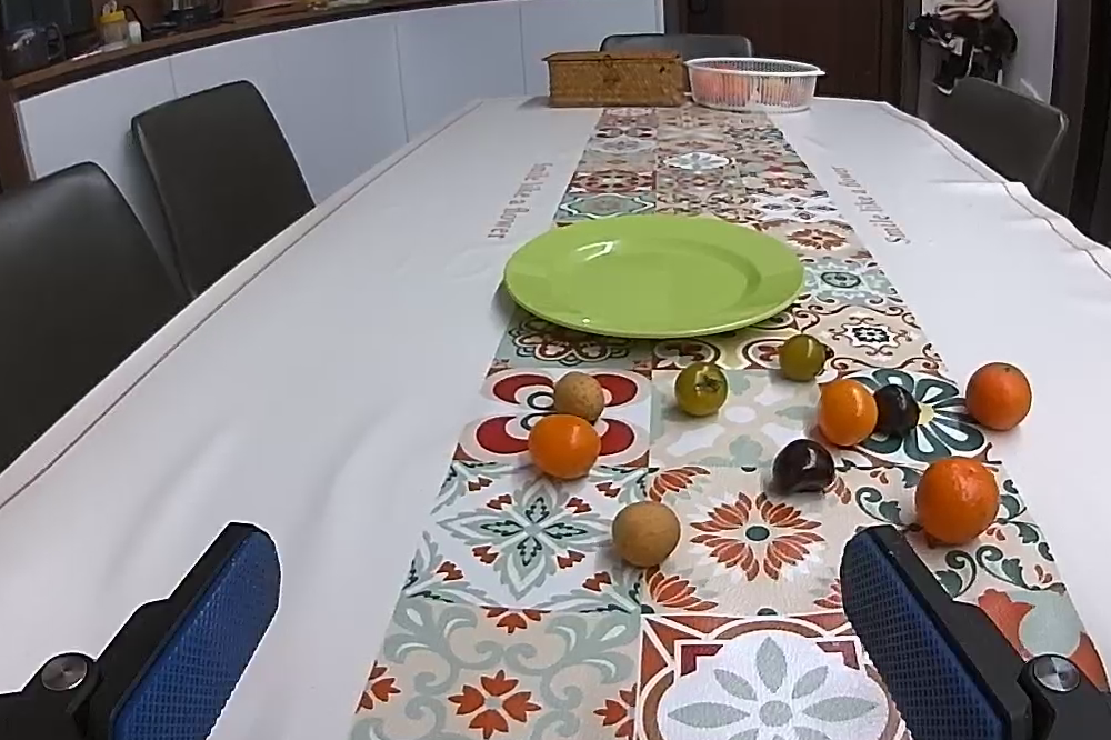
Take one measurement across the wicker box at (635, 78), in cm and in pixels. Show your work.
True span ≈ 25.4 cm
Edges: (549, 78), (686, 78)
Span in pixels = 686 - 549 = 137 px
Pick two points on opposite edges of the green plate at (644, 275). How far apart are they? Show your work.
True span ≈ 21.4 cm
Edges: (504, 276), (802, 276)
Span in pixels = 802 - 504 = 298 px
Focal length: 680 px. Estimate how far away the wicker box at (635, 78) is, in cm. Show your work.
Distance from the camera = focal length × true span / span in pixels = 680 × 25.4 / 137 = 126.1 cm
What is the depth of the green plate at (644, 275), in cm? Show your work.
Distance from the camera = focal length × true span / span in pixels = 680 × 21.4 / 298 = 48.8 cm
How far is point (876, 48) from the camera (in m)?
2.30
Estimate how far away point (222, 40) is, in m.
1.21
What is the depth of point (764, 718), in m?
0.20
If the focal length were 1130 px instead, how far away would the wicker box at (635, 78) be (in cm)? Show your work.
Distance from the camera = focal length × true span / span in pixels = 1130 × 25.4 / 137 = 209.5 cm
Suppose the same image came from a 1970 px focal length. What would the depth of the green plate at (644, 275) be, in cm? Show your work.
Distance from the camera = focal length × true span / span in pixels = 1970 × 21.4 / 298 = 141.5 cm
